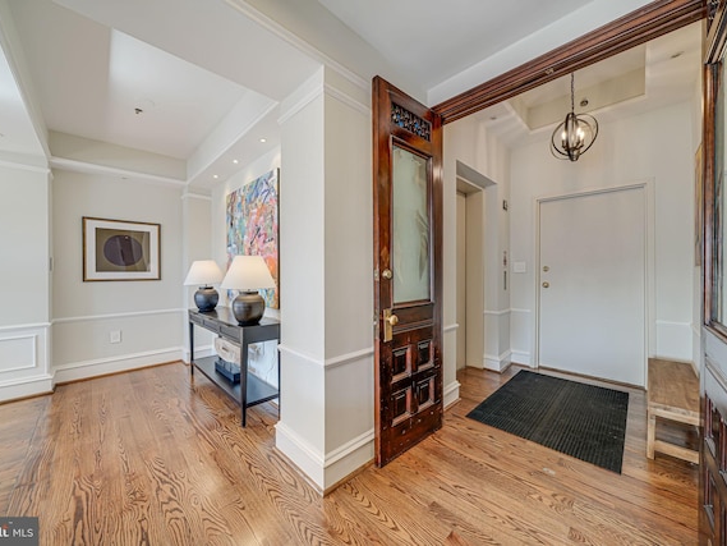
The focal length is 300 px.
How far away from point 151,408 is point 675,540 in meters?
3.49

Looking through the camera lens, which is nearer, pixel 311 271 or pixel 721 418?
pixel 721 418

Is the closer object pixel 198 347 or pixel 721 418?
pixel 721 418

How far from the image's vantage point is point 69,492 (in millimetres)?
1616

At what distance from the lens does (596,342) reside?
10.6 ft

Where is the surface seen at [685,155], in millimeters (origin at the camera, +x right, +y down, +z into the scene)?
(2854, -1044, 2710)

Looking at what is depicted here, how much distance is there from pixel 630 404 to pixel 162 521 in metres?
3.50

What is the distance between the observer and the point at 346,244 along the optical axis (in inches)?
69.2

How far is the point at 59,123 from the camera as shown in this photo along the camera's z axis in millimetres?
2921

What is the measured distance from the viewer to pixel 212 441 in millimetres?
2118

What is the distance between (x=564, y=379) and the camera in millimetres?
3242

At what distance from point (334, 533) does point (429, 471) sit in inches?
26.8

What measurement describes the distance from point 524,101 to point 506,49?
1855 millimetres

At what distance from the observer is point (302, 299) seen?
70.9 inches

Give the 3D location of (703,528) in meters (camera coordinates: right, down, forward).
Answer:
(1.23, 0.93, 1.11)

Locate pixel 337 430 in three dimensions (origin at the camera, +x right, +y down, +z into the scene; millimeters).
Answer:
(-149, 902, 1723)

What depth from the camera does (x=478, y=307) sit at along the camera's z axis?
3.65 metres

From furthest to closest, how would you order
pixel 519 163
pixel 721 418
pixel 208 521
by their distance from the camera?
pixel 519 163 → pixel 208 521 → pixel 721 418

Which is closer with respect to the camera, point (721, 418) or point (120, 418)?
point (721, 418)

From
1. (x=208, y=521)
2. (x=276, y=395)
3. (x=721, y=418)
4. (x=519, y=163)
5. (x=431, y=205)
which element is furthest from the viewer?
(x=519, y=163)

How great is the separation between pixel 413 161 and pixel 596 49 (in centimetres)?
105

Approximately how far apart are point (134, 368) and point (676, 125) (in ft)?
20.4

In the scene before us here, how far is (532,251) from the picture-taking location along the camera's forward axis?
143 inches
